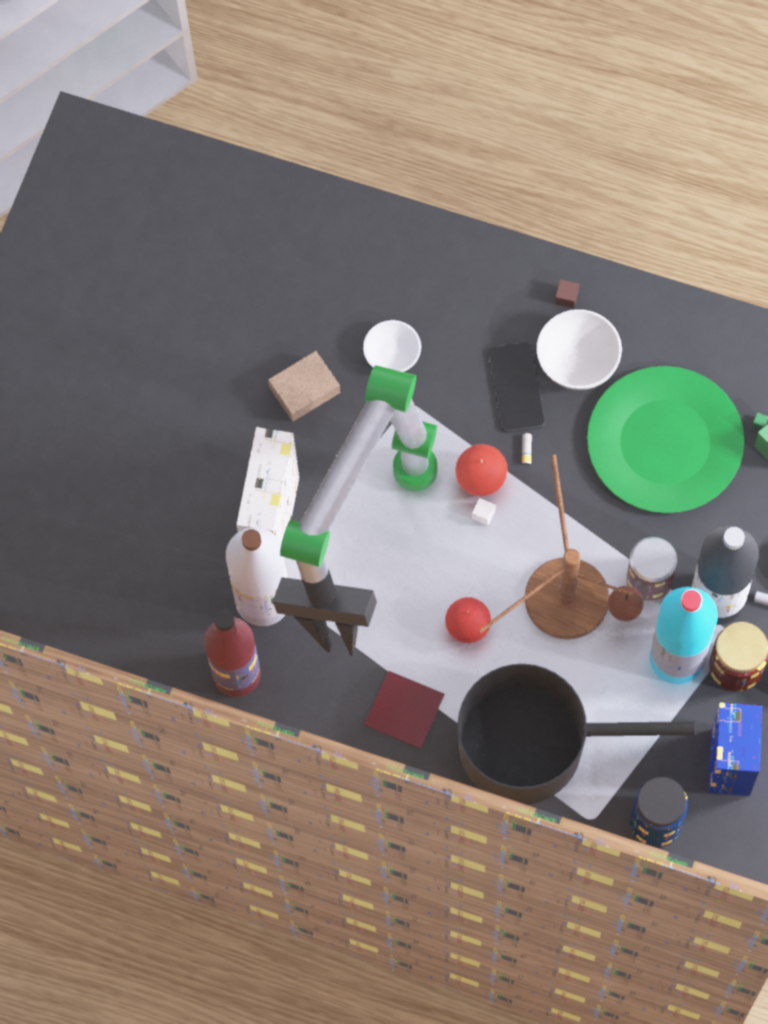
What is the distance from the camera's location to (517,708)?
489.6cm

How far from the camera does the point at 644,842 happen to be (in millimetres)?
4804

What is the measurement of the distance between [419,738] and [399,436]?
0.486 meters

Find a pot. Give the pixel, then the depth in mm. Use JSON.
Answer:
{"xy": [533, 732], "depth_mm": 4883}

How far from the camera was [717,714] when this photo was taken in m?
4.770

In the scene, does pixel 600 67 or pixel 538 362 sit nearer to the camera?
pixel 538 362

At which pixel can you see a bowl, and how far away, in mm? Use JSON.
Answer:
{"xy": [392, 345], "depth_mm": 5102}

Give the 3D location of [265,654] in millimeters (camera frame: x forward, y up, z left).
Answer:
(4938, -227, 189)

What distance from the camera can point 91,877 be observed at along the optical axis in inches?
225.98

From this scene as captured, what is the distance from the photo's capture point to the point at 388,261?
5156mm

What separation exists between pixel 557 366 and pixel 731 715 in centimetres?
69.8

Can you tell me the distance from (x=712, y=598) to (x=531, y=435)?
44.0 centimetres

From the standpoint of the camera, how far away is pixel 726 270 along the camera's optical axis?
6.114 meters

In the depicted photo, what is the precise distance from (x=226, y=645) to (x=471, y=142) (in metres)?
1.828

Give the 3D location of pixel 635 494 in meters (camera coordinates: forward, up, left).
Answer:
(4.999, 0.028, -0.406)

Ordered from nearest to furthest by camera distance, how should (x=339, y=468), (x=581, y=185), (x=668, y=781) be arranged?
(x=339, y=468)
(x=668, y=781)
(x=581, y=185)

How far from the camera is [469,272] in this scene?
514.7cm

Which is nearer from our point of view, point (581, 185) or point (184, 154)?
point (184, 154)

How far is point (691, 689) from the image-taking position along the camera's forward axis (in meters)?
4.905
